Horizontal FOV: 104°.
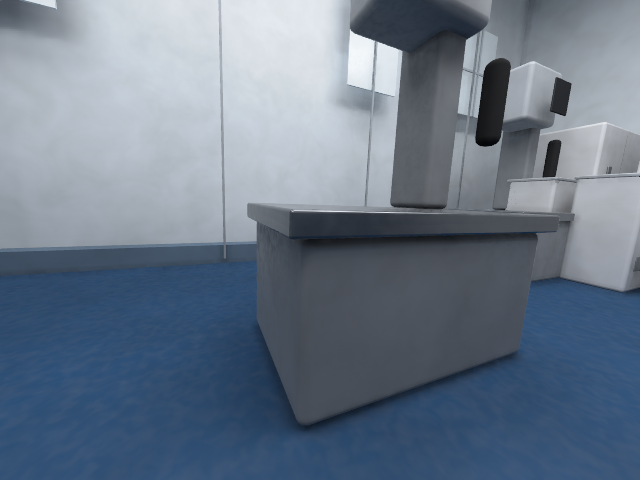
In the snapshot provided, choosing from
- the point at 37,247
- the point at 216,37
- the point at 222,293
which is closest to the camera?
the point at 222,293

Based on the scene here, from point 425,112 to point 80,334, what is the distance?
1.950 meters

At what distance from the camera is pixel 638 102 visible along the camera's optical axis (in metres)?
2.982

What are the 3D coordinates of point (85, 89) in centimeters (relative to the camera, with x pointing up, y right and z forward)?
(123.3, -192.1, 204.3)

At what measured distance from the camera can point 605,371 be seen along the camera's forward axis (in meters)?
1.015

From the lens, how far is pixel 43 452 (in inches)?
24.23

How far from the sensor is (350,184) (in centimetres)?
317.0

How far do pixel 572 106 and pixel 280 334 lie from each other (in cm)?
506.9

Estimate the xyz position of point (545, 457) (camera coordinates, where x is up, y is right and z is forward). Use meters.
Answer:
(-0.569, 0.590, 0.653)

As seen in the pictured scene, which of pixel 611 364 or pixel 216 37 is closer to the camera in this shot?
pixel 611 364

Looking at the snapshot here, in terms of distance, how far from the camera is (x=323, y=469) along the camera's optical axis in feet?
1.975

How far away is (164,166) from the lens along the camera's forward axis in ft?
7.687

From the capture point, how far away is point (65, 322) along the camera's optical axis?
1.228 m

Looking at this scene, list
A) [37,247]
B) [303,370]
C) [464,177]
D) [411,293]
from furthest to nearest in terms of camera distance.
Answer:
1. [464,177]
2. [37,247]
3. [411,293]
4. [303,370]

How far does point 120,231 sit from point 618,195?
4242 millimetres

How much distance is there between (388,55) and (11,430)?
3.761m

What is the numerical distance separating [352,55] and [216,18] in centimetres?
136.1

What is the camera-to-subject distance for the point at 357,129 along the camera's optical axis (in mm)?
3089

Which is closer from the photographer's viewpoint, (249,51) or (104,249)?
(104,249)

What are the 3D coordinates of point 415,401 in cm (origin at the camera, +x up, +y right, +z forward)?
(-53.2, 31.5, 82.1)

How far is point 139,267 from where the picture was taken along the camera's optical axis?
2.185m

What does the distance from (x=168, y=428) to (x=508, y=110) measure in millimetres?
3305

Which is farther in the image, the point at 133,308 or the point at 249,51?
the point at 249,51
